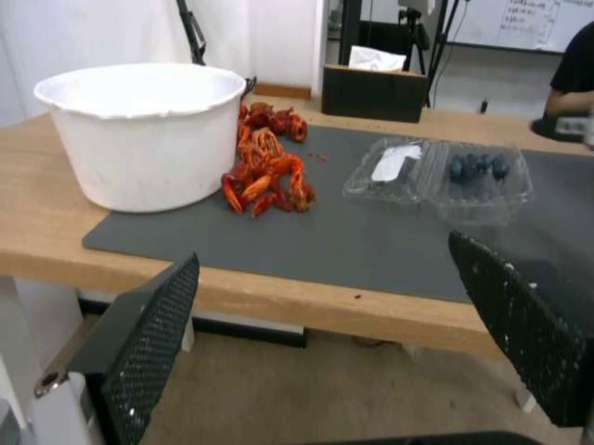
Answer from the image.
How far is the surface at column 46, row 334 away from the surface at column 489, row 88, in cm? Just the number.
340.3
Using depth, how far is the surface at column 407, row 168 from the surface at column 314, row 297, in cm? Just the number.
27.5
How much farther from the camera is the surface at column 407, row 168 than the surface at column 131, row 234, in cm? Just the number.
15.2
